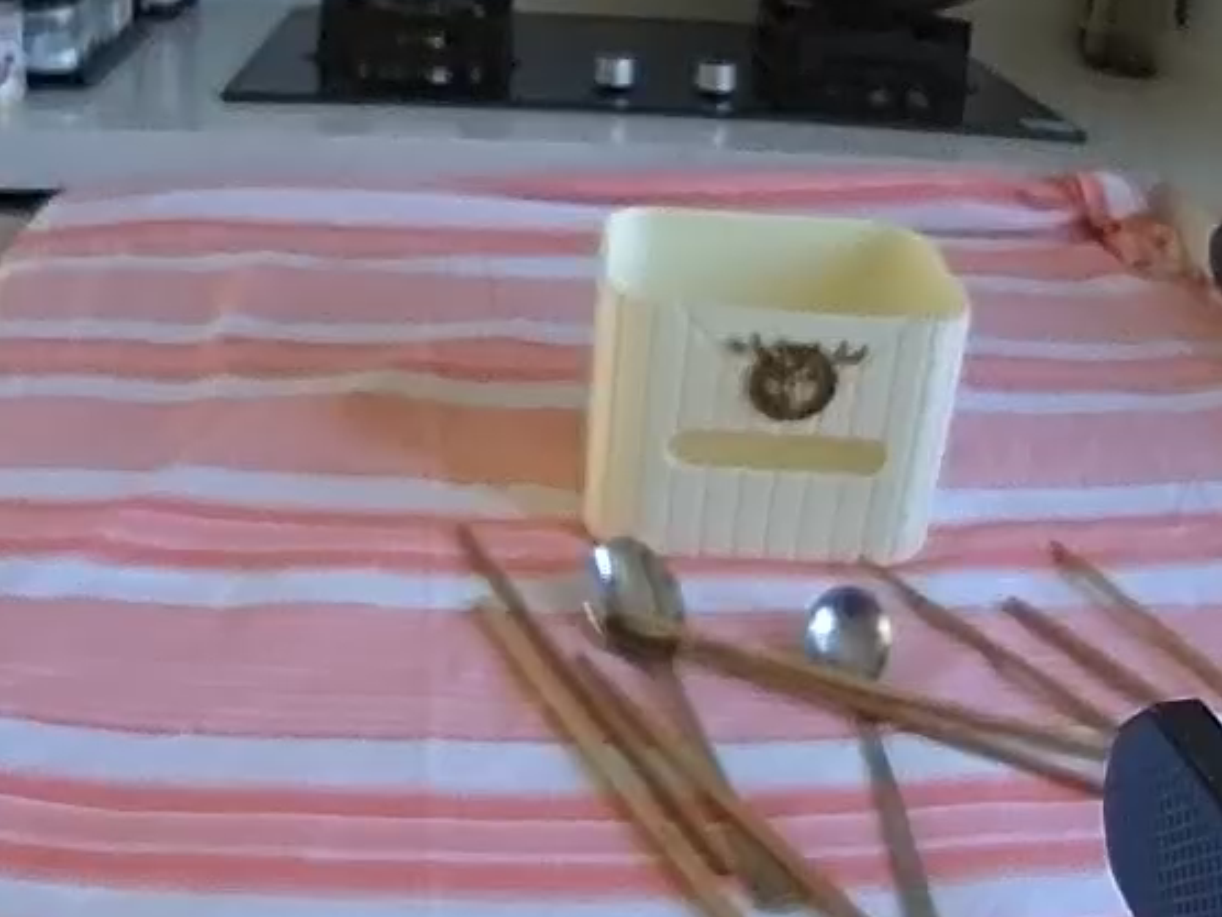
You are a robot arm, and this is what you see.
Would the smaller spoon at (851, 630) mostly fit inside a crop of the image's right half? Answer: Yes
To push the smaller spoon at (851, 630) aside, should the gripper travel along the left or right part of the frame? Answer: Right
